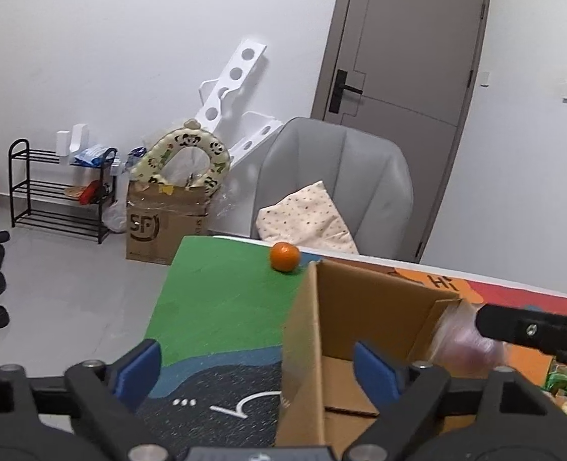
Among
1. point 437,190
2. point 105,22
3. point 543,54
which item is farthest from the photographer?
point 437,190

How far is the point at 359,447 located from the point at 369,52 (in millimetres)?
2045

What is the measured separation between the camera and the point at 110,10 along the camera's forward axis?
160.2 centimetres

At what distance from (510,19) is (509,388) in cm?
216.2

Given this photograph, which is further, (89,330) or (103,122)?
(103,122)

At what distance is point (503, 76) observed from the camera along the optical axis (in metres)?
1.58

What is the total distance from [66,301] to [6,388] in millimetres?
1588

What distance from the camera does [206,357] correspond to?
1.065 ft

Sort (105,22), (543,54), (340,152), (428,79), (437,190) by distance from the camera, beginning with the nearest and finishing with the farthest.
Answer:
(340,152) < (543,54) < (105,22) < (428,79) < (437,190)

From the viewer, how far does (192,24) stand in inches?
66.38

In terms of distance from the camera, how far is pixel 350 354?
1.148ft

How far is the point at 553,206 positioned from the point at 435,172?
915 millimetres

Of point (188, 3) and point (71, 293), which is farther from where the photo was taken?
point (188, 3)

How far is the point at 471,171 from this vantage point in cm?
182.8

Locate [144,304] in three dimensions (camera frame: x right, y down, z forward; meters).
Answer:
(-0.595, 0.315, 1.517)

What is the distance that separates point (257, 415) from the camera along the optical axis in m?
0.28

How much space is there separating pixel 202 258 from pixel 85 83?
69.95 inches

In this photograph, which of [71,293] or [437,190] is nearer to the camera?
[71,293]

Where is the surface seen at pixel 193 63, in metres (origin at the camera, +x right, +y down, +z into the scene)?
(-0.445, -0.861, 1.762)

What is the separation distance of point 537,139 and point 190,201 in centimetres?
158.9

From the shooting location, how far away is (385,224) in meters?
1.10

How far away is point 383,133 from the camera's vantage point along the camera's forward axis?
1.97 m

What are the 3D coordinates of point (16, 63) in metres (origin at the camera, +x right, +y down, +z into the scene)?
(-1.528, -1.014, 1.631)
